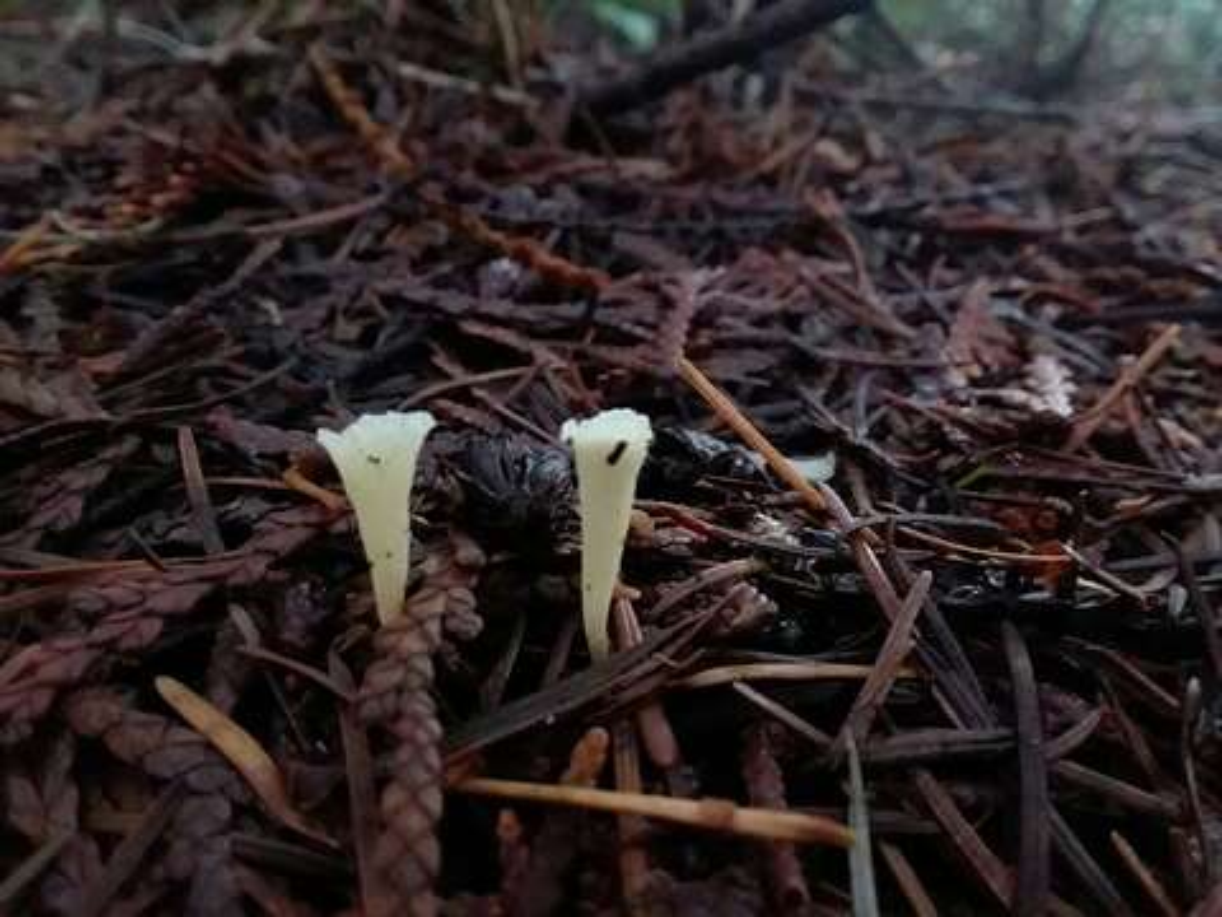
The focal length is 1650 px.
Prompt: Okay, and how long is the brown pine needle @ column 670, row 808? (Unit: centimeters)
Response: 2.2 cm

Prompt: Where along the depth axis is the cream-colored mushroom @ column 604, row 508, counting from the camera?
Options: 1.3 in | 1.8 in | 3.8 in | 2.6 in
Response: 3.8 in

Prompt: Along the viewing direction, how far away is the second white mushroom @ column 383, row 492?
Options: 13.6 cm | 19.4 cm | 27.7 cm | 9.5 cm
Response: 9.5 cm

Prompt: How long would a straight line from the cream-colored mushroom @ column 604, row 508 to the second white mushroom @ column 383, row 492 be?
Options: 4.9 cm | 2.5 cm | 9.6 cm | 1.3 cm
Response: 1.3 cm

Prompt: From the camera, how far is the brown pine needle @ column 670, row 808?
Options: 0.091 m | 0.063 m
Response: 0.091 m

